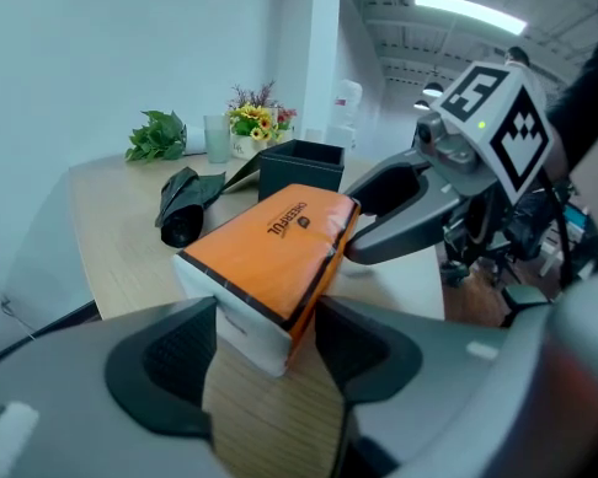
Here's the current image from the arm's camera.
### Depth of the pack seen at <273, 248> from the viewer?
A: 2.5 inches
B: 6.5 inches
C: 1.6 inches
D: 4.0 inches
D: 4.0 inches

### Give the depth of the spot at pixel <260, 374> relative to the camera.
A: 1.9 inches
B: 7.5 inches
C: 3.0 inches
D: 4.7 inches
D: 4.7 inches

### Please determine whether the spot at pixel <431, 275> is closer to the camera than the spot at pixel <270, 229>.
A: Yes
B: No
B: No

